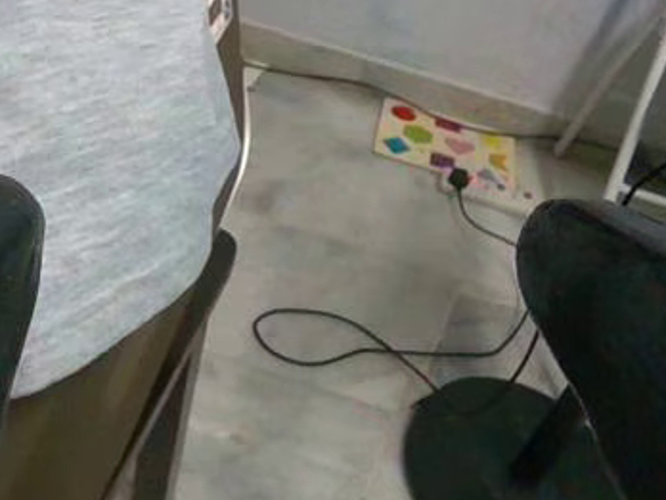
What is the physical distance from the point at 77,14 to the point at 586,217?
0.205m

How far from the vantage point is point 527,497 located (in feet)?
3.403

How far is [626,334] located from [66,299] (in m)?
0.181

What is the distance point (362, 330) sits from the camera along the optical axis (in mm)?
1179

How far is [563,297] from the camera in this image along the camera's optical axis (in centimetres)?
9.8

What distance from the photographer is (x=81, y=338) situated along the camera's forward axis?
23.5cm

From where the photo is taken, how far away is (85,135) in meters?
0.236

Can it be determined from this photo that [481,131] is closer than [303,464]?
No

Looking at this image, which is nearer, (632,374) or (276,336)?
(632,374)

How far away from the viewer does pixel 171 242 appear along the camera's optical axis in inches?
10.64

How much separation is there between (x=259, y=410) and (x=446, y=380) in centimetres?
28.4

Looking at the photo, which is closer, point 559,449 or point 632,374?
point 632,374

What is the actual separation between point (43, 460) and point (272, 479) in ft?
2.361

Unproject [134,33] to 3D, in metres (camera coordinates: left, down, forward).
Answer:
(0.068, -0.075, 0.260)

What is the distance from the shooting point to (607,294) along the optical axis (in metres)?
0.089

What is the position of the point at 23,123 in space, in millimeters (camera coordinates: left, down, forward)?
(92, -37, 222)

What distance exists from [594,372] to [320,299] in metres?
1.109

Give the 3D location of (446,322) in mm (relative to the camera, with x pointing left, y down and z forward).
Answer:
(-169, 107, 1234)

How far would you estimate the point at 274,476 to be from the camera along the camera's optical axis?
98.5cm

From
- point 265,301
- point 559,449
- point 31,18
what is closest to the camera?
point 31,18

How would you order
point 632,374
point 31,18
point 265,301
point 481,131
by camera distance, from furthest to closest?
1. point 481,131
2. point 265,301
3. point 31,18
4. point 632,374

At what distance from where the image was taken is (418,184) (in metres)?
1.443
